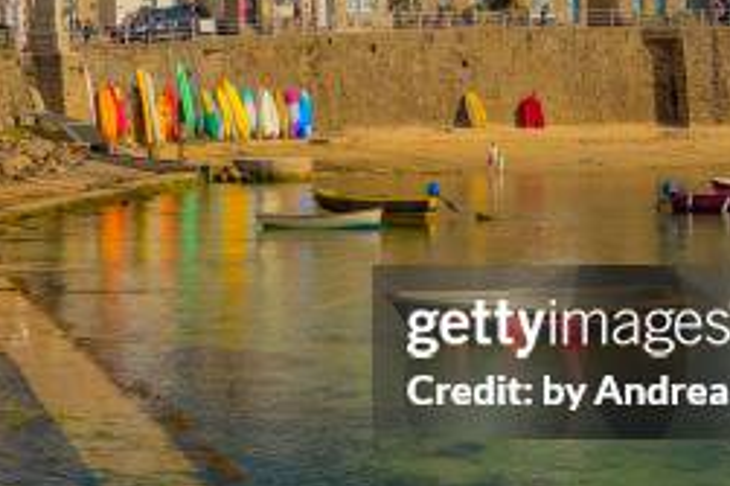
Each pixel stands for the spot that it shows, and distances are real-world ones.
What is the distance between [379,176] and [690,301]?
3028 centimetres

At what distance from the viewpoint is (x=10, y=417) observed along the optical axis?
23447mm

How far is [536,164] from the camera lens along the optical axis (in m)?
73.6

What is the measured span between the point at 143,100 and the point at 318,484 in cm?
5142

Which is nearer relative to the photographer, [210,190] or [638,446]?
[638,446]

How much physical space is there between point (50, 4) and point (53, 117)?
5.55 meters

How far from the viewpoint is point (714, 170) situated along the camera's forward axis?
74.0m

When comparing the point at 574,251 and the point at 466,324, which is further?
the point at 574,251

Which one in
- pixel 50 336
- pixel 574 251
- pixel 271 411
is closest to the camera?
pixel 271 411

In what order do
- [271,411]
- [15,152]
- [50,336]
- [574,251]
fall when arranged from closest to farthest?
[271,411], [50,336], [574,251], [15,152]

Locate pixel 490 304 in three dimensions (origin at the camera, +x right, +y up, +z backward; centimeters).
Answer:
(216, -105, -3225)

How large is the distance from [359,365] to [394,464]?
6.59 metres

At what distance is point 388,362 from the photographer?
95.1 feet

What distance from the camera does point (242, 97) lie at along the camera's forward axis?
77.4 metres

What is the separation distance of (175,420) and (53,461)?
9.25 feet

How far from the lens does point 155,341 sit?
30.3 metres

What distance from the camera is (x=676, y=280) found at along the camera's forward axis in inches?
1598

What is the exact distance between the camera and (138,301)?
34.9 meters

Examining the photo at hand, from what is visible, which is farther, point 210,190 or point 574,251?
point 210,190

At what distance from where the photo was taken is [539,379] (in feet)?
94.0

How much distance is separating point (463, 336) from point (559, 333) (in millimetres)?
1970

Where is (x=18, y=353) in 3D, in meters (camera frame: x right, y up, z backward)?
(-5.35, -1.72, -28.16)

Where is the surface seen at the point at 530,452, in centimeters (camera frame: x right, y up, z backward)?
(201, -255, -2282)
